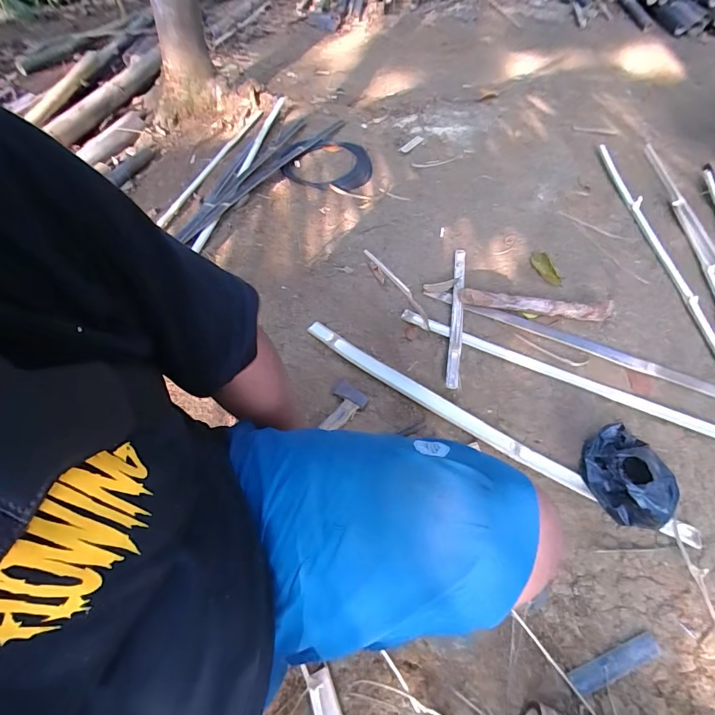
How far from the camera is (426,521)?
0.977 ft

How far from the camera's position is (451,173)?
1.439 meters

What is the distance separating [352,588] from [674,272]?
1.338 metres

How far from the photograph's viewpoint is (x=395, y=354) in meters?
0.998

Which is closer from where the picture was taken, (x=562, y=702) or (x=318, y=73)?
(x=562, y=702)

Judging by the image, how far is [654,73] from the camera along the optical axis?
200.6 centimetres

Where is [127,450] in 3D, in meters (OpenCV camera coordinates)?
(-0.116, 0.047, 0.199)

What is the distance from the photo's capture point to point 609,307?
3.381 ft

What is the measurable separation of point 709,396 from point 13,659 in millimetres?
1243

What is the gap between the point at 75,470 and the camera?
0.172m

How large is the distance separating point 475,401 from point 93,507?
33.24 inches

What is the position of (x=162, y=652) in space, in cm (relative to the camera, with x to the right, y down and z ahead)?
(-10.5, 15.9, 21.3)

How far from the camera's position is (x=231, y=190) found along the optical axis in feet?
4.493

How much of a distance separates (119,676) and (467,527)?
0.225 meters

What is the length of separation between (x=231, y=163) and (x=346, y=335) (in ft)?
2.922

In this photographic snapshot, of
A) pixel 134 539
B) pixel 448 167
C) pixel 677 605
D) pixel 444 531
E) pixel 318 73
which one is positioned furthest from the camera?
pixel 318 73

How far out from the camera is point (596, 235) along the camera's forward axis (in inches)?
49.58

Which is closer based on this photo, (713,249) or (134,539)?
(134,539)

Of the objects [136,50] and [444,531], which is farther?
[136,50]

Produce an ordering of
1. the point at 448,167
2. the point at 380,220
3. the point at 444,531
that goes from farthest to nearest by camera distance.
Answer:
the point at 448,167 → the point at 380,220 → the point at 444,531

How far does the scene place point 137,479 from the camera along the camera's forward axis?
0.661 ft

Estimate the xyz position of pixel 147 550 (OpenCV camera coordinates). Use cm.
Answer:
(-10.9, 10.0, 20.4)

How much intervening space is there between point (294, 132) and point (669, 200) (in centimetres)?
140.6
